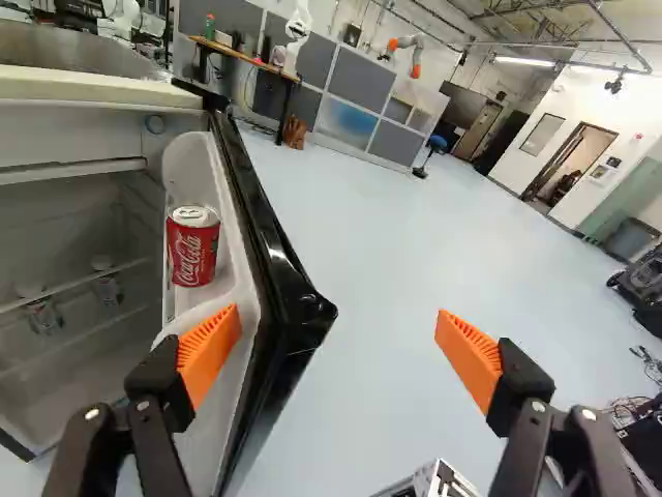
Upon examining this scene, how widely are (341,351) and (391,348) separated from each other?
27.0 centimetres

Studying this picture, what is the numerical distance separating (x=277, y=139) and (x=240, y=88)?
705mm

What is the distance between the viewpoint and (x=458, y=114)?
24.652 feet

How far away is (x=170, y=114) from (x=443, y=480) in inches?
29.29

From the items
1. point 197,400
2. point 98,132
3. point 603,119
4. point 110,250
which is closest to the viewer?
point 197,400

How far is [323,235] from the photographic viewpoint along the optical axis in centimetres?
177.0

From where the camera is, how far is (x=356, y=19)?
6335mm

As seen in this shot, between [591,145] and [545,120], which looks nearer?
[591,145]

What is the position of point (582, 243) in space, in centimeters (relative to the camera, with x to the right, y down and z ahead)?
(518.7, -32.1, 520.5)

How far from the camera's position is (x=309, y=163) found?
289.5cm

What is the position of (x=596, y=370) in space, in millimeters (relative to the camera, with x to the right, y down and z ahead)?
(1820, 794, 1708)

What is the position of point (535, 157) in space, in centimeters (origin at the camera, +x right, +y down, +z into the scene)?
(505.8, -262.8, 635.3)

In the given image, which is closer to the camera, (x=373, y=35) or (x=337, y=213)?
(x=337, y=213)

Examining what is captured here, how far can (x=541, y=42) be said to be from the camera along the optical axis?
18.496 ft

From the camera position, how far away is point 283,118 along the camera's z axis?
2.949 metres

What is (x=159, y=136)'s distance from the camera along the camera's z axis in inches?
18.55

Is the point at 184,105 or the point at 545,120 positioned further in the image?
the point at 545,120

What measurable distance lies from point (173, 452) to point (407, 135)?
14.116 ft

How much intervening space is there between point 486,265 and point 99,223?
9.029ft

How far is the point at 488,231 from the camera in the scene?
3.364 metres

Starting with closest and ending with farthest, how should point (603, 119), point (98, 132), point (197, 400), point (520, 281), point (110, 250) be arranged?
point (197, 400), point (98, 132), point (110, 250), point (520, 281), point (603, 119)

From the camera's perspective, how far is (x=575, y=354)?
176.3 cm

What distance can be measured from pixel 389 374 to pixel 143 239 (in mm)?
1032
